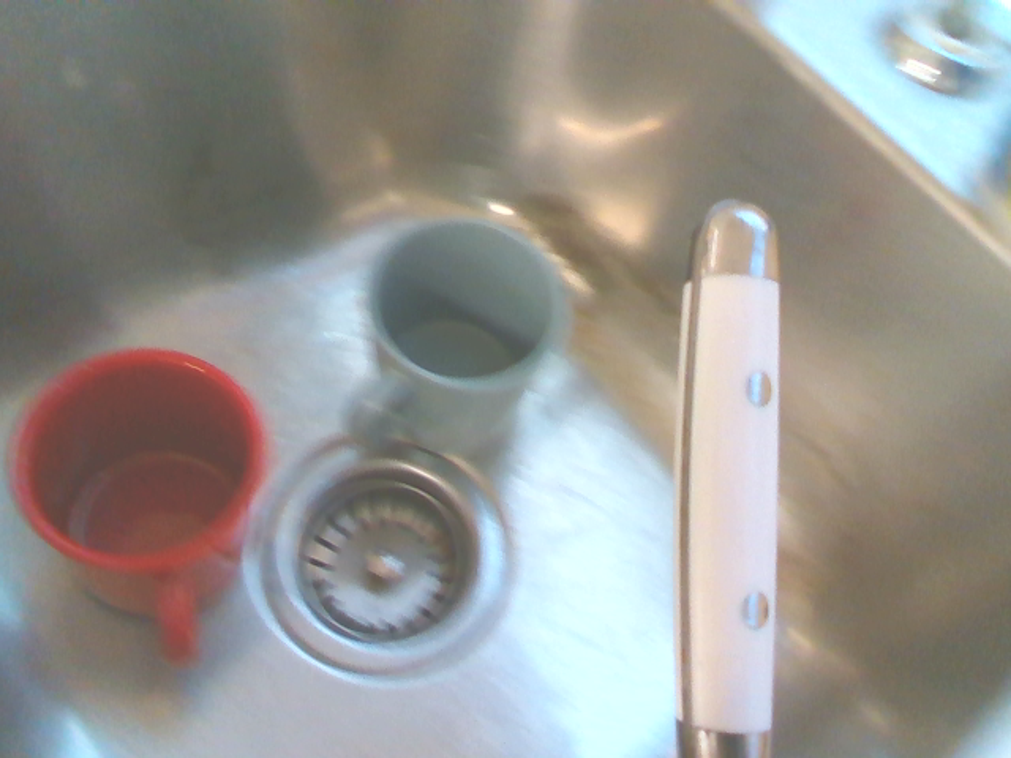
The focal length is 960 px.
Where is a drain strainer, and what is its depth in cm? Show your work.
Location: (381, 553)
Edges: (251, 546), (508, 571)
Size in the image = sqrt((508 - 251)**2 + (571 - 546)**2) = 258 px
Actual size ~ 11.8 cm
Depth = focal length * actual size / size in the image = 960 * 11.8 / 258 = 43.9 cm
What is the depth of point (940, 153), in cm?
35.5
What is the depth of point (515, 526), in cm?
46.0
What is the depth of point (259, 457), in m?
0.380
